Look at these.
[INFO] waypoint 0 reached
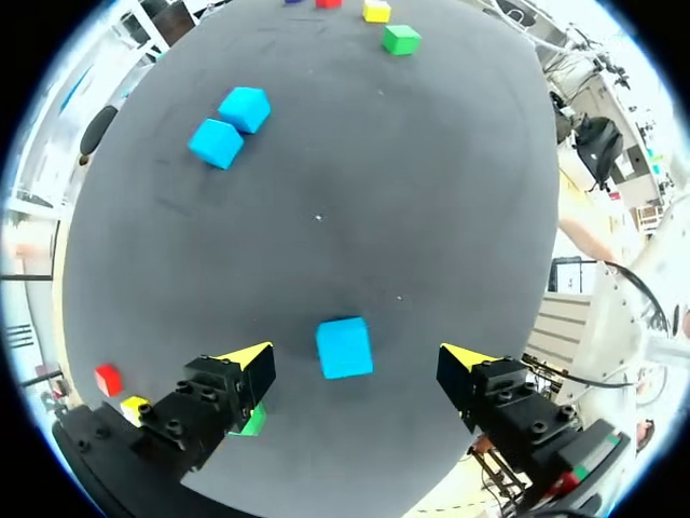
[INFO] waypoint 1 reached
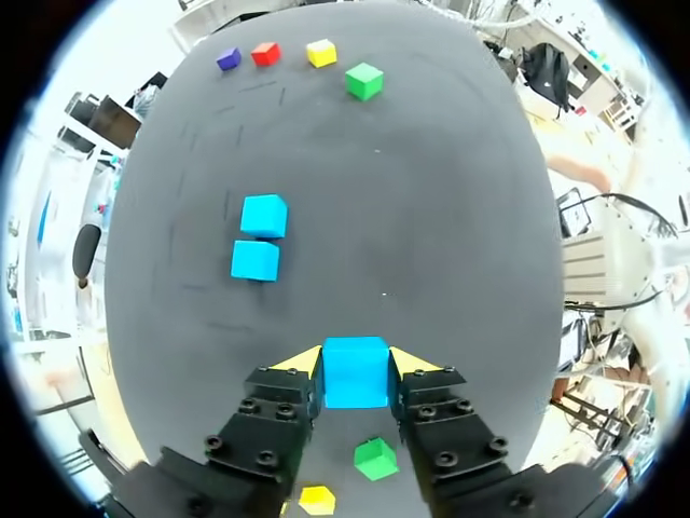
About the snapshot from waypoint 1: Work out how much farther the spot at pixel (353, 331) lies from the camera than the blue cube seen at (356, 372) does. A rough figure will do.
4 inches
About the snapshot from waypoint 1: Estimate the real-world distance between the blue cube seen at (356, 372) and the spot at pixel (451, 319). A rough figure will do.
5 inches
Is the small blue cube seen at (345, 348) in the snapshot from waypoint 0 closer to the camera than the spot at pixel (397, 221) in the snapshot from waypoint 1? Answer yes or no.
Yes
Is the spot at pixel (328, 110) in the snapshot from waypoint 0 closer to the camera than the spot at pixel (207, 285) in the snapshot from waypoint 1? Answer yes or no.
Yes
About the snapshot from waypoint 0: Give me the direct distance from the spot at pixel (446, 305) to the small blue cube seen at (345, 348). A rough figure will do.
3 inches
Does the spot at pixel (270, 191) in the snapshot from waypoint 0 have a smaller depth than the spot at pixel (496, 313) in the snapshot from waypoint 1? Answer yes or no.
Yes
